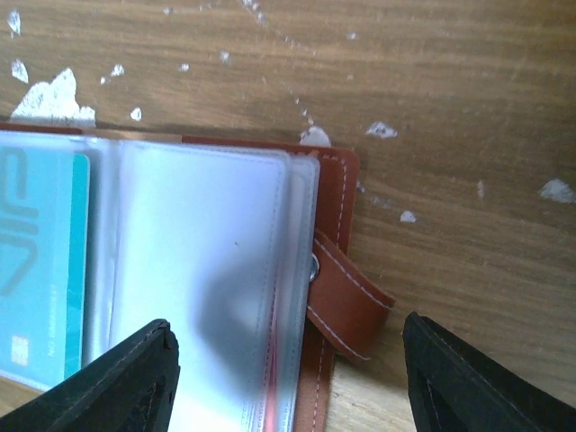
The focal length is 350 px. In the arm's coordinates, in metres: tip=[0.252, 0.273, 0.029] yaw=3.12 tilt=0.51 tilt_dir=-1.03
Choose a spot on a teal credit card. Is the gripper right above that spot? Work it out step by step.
Teal credit card: pixel (45, 184)
Spot straight below the gripper: (296, 332)
Offset right in the image: about -0.090 m
Offset up in the image: about 0.044 m
Image right, in the arm's axes = (cos(yaw), sin(yaw)) = (cos(3.12), sin(3.12)) = (-1.000, 0.022)
Image up, in the arm's axes = (-sin(yaw), cos(yaw)) = (-0.022, -1.000)
Move = offset right * image right + offset up * image up = -0.090 * (-1.000, 0.022) + 0.044 * (-0.022, -1.000) = (0.089, -0.046) m
Goal = tip + move = (0.252, 0.273) + (0.089, -0.046) = (0.341, 0.227) m
Length of the move = sqrt(0.089^2 + (-0.046)^2) = 0.100 m
Lined up (within 0.02 m)? 0.100 >= 0.02, so no
